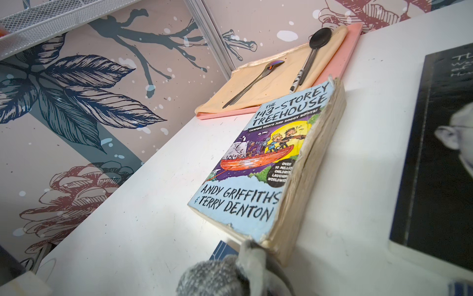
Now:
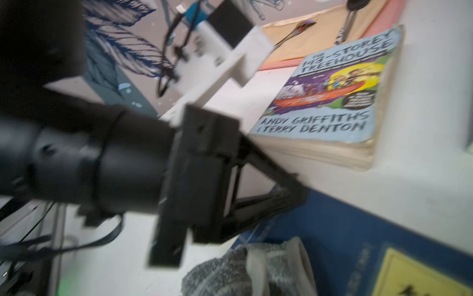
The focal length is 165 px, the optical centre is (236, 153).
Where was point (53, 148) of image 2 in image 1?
moved
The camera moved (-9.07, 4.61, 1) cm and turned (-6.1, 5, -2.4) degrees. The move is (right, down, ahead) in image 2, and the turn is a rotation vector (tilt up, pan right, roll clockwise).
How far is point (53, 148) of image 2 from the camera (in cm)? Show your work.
Same point in image 1: it moved, so can't triangulate
Depth by eye ≈ 6.5 cm
